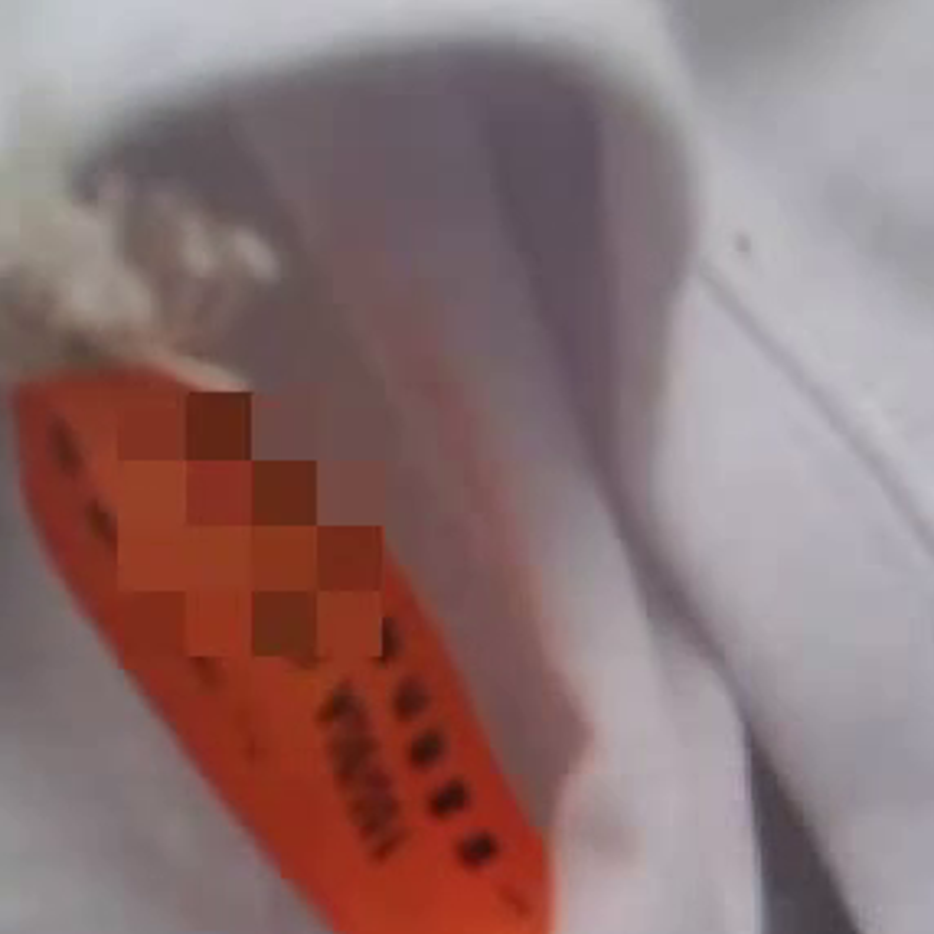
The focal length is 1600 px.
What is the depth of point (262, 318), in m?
0.105
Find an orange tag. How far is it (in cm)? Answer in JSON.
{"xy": [272, 628], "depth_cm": 10.4}
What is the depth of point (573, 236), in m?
0.107
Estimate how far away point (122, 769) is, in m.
0.121
